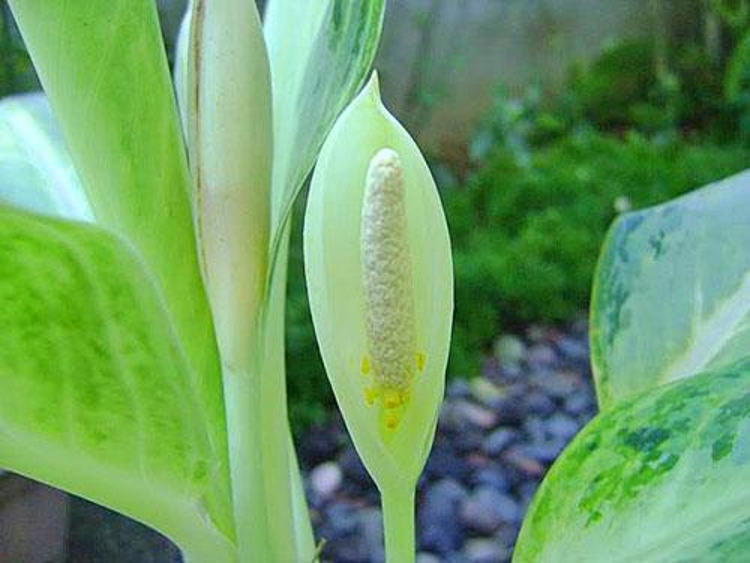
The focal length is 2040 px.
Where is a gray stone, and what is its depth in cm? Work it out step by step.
Pixel: (488, 511)
Edges: (461, 514), (518, 506)
Size in the image = √((518 - 461)² + (514 - 506)²) = 58 px
Real size ≈ 3.6 cm
Depth = focal length × real size / size in the image = 2040 × 3.6 / 58 = 126.6 cm
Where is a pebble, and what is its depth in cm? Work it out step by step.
Pixel: (441, 518)
Edges: (437, 553), (446, 479)
Size in the image = √((446 - 437)² + (553 - 479)²) = 75 px
Real size ≈ 4.6 cm
Depth = focal length × real size / size in the image = 2040 × 4.6 / 75 = 125.1 cm
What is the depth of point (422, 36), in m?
1.675
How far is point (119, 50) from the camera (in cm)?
63.9
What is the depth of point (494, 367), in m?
1.454
